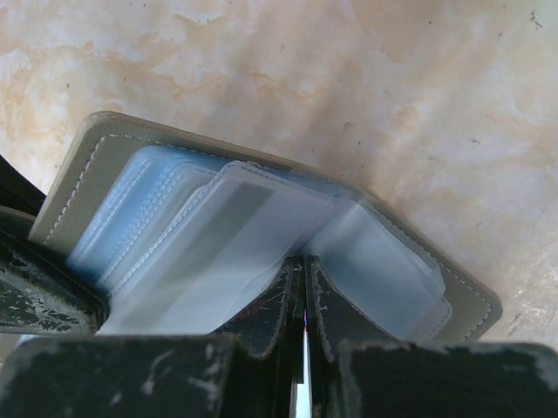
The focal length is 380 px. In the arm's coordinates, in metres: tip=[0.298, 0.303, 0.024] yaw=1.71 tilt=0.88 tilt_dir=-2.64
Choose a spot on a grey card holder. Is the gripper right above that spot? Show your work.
Grey card holder: pixel (114, 134)
Going straight down, the gripper lands at: (312, 259)
Error right in the picture ≈ -0.012 m
Error up in the picture ≈ 0.041 m
Picture right, in the arm's axes = (cos(yaw), sin(yaw)) = (cos(1.71), sin(1.71)) = (-0.139, 0.990)
Picture up, in the arm's axes = (-sin(yaw), cos(yaw)) = (-0.990, -0.139)
Move = error right × picture right + error up × picture up = -0.012 × (-0.139, 0.990) + 0.041 × (-0.990, -0.139) = (-0.039, -0.018) m
New position = tip + move = (0.298, 0.303) + (-0.039, -0.018) = (0.259, 0.285) m
Distance to move = √((-0.039)² + (-0.018)²) = 0.043 m
Lined up (within 0.02 m)? 0.043 ≥ 0.02, so no
